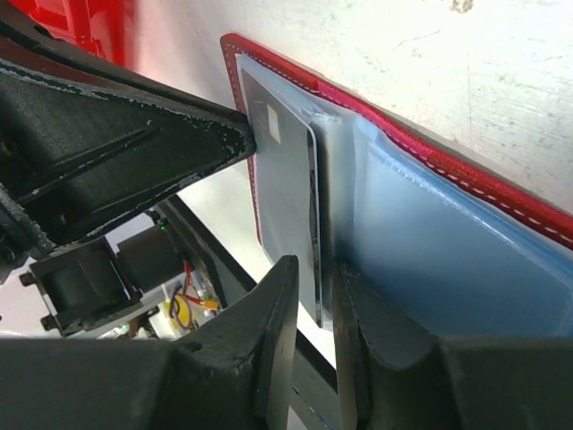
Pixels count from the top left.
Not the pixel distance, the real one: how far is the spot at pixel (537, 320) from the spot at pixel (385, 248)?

1.8 inches

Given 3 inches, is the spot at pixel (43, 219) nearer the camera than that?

No

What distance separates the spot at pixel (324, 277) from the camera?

6.0 inches

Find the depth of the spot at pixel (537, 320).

3.2 inches

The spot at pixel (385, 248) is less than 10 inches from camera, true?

Yes

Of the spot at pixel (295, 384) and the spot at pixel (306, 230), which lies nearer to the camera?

The spot at pixel (306, 230)

